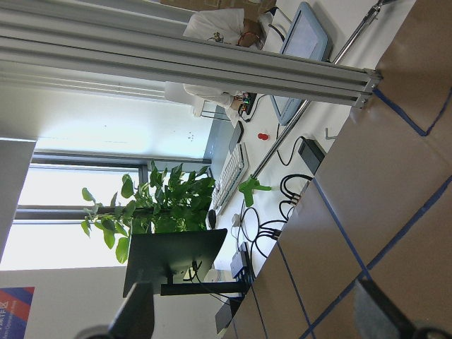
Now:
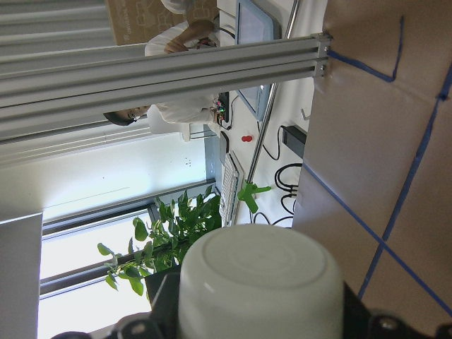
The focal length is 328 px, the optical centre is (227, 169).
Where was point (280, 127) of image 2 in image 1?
[300, 137]
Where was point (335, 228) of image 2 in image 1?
[324, 245]
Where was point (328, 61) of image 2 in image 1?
[370, 97]
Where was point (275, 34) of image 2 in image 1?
[325, 51]
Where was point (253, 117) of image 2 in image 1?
[276, 119]
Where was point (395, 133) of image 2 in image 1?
[411, 181]
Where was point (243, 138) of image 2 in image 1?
[259, 135]
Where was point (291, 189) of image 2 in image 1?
[292, 197]
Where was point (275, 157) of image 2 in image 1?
[285, 163]
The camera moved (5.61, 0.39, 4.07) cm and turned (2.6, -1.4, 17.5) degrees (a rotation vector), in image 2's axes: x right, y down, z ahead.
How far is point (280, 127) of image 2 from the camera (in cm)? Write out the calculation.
In image 1: (300, 137)
Lens distortion: small
With the camera's turn undone = (300, 137) rotated by (-2.6, 1.4, -17.5) degrees = (297, 130)
Disparity in x = 297 - 280 = 17 px
Pixels from centre = 297 - 227 = 70 px
Depth = (focal length × move right - pixels from centre × move ahead) / disparity = (328 × 5.61 - 70 × 4.07) / 17 = (1840.08 - 284.9) / 17 = 1555.18 / 17 = 91.5 cm
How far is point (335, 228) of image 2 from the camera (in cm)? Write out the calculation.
In image 1: (324, 245)
Lens distortion: small
With the camera's turn undone = (324, 245) rotated by (-2.6, 1.4, -17.5) degrees = (355, 227)
Disparity in x = 355 - 335 = 20 px
Pixels from centre = 355 - 227 = 128 px
Depth = (focal length × move right - pixels from centre × move ahead) / disparity = (328 × 5.61 - 128 × 4.07) / 20 = (1840.08 - 520.96) / 20 = 1319.12 / 20 = 66.0 cm
